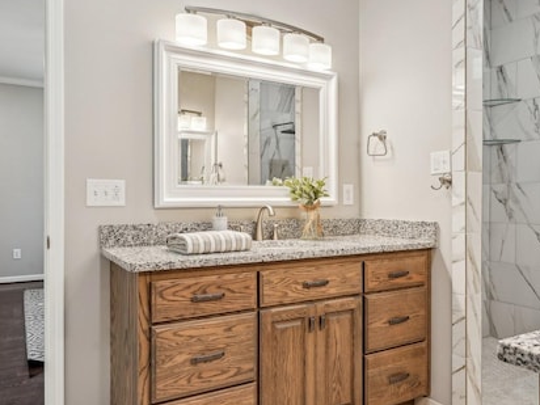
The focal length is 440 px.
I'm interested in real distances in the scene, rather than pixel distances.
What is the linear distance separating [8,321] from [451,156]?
154 inches

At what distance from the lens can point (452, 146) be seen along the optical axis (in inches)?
89.3

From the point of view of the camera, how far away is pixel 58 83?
1894 mm

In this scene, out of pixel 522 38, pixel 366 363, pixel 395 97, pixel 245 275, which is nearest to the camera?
pixel 245 275

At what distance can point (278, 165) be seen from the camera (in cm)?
257

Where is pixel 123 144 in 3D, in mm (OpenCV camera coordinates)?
(-692, -272, 2068)

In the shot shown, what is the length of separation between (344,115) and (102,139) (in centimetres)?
146

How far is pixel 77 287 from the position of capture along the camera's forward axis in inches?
76.8

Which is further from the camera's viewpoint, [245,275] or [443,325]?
[443,325]

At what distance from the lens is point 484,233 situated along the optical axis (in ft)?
11.3

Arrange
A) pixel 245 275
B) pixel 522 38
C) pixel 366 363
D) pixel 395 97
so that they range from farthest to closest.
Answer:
1. pixel 522 38
2. pixel 395 97
3. pixel 366 363
4. pixel 245 275

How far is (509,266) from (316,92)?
198 centimetres

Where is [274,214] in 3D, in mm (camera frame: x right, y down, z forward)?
(23, 65, 2444)

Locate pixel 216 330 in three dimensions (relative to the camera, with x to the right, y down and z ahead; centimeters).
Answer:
(-21, 50, 173)

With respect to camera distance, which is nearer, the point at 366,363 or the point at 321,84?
the point at 366,363

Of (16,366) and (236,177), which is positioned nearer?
(236,177)

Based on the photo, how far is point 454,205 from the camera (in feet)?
7.43

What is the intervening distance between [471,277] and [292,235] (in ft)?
3.06

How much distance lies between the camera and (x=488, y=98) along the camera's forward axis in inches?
135

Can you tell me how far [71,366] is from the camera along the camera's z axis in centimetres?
193

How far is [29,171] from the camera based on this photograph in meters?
5.80

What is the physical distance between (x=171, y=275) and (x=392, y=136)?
159 centimetres

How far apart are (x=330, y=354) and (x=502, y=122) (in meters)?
2.32
